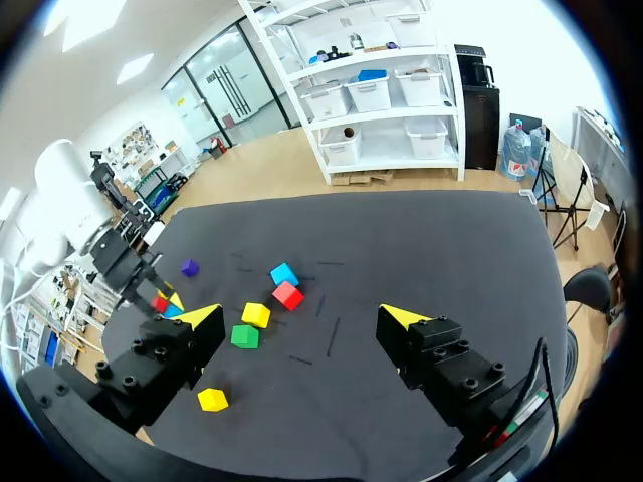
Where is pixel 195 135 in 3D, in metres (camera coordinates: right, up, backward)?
(-2.572, 2.268, -3.967)

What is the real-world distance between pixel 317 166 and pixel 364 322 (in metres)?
2.02

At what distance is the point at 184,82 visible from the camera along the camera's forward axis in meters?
2.91

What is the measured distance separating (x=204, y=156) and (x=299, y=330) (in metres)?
4.99

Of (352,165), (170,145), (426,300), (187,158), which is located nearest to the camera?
(426,300)

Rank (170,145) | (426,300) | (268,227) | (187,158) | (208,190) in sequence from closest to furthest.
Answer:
1. (426,300)
2. (268,227)
3. (208,190)
4. (170,145)
5. (187,158)

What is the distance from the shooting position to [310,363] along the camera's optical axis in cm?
24.5

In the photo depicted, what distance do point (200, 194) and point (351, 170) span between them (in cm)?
243.9

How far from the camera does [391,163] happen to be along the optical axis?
142.6 cm

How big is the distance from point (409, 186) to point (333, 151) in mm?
636

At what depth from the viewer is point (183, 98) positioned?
323.2cm

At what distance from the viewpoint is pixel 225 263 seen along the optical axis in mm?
456

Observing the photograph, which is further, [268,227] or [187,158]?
[187,158]

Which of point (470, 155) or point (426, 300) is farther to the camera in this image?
point (470, 155)

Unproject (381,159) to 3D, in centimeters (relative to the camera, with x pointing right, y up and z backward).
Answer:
(55.6, 57.5, -148.4)

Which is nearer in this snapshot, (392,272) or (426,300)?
(426,300)

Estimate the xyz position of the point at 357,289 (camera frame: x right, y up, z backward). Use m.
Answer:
(0.071, -0.080, -0.296)

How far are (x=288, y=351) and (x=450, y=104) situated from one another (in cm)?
152.6

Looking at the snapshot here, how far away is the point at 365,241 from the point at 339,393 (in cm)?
23.9

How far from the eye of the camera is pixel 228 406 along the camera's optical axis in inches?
8.88

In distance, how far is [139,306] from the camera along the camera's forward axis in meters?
0.26

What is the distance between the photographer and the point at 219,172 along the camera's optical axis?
328.1 centimetres

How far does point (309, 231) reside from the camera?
419 millimetres
